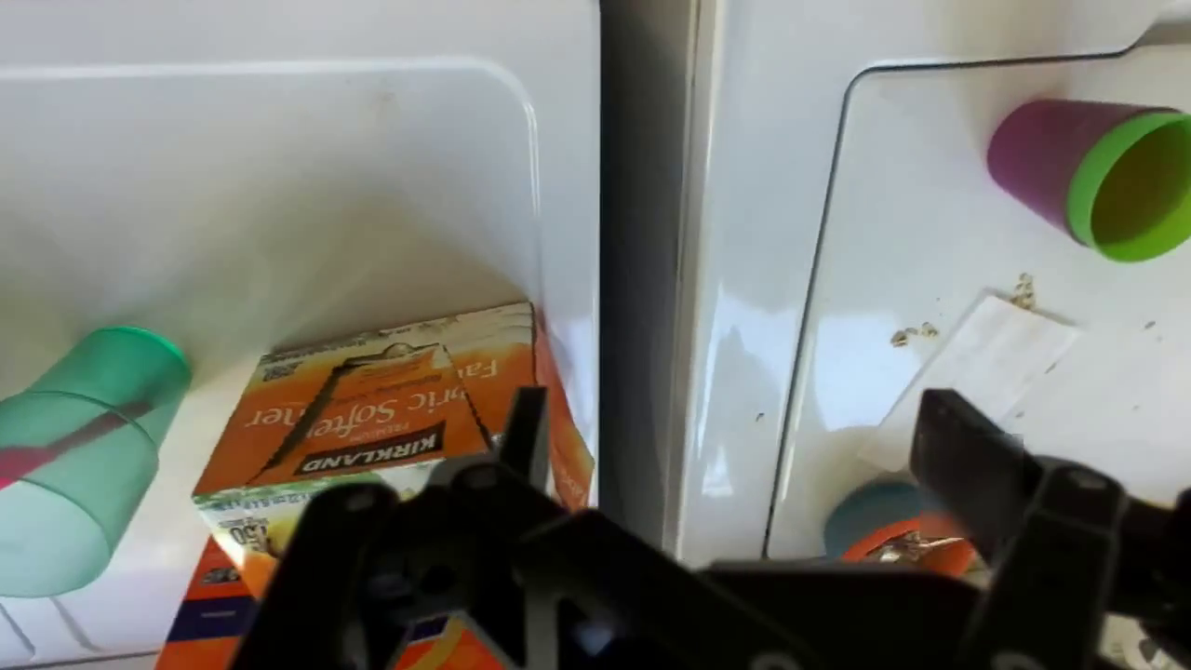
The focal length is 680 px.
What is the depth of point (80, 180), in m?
0.37
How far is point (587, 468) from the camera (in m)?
0.44
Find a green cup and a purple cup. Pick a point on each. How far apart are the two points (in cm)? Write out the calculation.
Green cup: pixel (1125, 196), depth: about 38.2 cm
Purple cup: pixel (1037, 157), depth: about 38.4 cm
Offset in the image plane: about 5.3 cm
Depth offset = 38.4 - 38.2 = 0.2 cm
Straight-line distance = sqrt(offset in the image plane^2 + depth offset^2) = sqrt(5.3^2 + 0.2^2) = 5.3 cm
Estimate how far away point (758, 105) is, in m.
0.40
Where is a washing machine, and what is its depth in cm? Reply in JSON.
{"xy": [892, 215], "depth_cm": 45.2}
